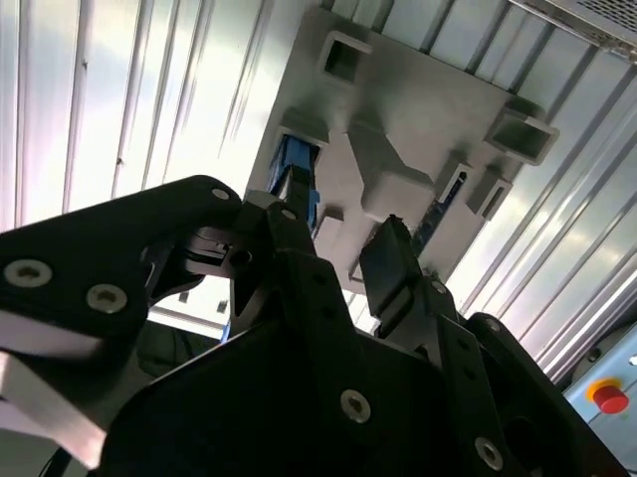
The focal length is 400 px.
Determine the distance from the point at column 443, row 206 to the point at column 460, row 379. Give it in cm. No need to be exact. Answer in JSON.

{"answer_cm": 26}

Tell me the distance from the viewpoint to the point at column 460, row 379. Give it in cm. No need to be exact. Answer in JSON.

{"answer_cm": 8}

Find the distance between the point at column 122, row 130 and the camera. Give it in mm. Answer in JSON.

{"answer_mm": 324}

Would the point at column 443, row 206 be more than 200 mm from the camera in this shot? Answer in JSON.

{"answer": true}

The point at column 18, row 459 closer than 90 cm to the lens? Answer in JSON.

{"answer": false}

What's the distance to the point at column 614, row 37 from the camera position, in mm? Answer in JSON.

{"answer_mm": 260}

